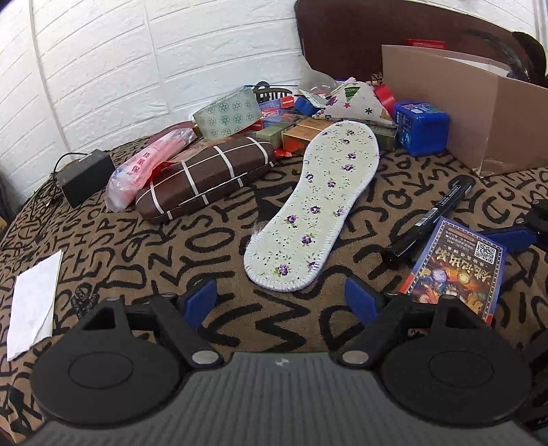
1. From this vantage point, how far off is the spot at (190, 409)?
4.0 cm
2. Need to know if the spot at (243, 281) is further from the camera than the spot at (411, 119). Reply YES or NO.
NO
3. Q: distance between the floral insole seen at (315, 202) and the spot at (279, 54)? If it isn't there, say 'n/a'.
38.4 cm
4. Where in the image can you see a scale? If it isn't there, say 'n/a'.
n/a
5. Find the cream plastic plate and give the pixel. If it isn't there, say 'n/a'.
n/a
